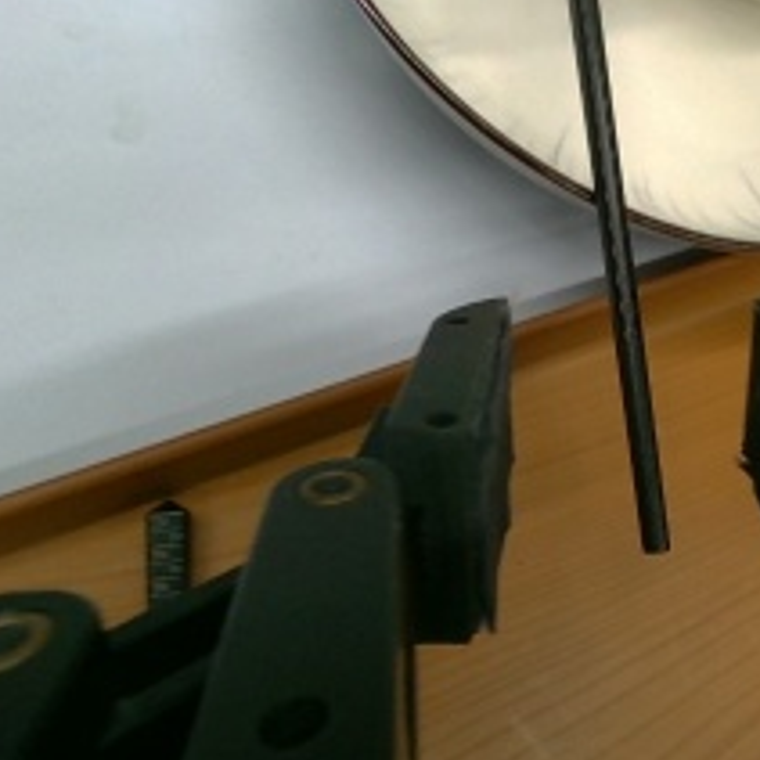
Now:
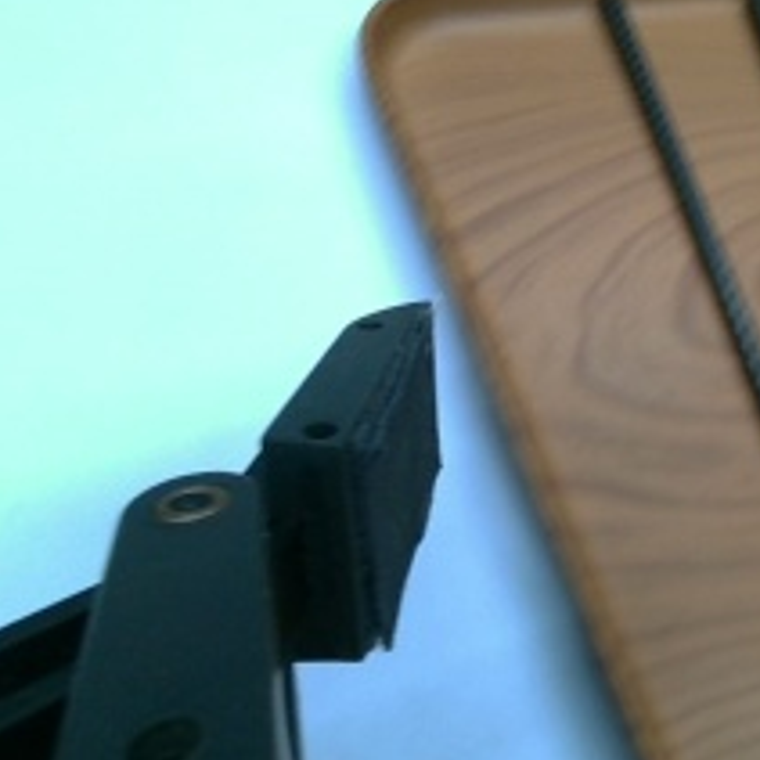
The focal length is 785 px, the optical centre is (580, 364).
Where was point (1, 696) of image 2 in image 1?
on the gripper
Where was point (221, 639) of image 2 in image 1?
on the gripper
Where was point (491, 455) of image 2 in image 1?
out of view
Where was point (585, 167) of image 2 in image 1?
out of view
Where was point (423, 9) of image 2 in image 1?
out of view
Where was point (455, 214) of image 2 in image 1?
out of view
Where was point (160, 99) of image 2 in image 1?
out of view
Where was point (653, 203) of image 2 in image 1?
out of view
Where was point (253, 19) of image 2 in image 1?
out of view
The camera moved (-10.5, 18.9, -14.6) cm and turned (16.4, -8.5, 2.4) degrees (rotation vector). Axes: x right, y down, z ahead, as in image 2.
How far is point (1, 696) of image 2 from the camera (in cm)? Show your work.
In image 1: it moves with the camera, so can't triangulate
Depth by eye ~ 6.3 cm
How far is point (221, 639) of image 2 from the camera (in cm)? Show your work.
In image 1: it moves with the camera, so can't triangulate
Depth by eye ~ 5.7 cm
